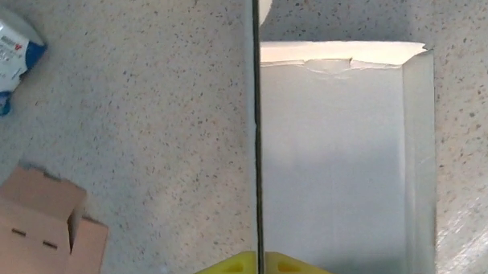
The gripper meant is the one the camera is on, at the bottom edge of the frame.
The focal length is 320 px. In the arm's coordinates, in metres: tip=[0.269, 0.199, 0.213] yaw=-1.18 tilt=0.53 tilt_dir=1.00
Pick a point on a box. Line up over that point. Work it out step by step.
Box: pixel (52, 247)
Going straight down, the gripper lands at: (332, 187)
Gap right in the picture ≈ -0.321 m
Gap up in the picture ≈ -0.081 m
Picture right, in the arm's axes = (cos(yaw), sin(yaw)) = (cos(-1.18), sin(-1.18)) = (0.381, -0.925)
Picture up, in the arm's axes = (-sin(yaw), cos(yaw)) = (0.925, 0.381)
Move = gap right · picture right + gap up · picture up = -0.321 · (0.381, -0.925) + (-0.081) · (0.925, 0.381) = (-0.197, 0.266) m
Goal = tip + move = (0.269, 0.199) + (-0.197, 0.266) = (0.072, 0.465) m
Length of the move = √((-0.197)² + 0.266²) = 0.331 m
Already lined up (within 0.02 m)? 0.331 ≥ 0.02, so no
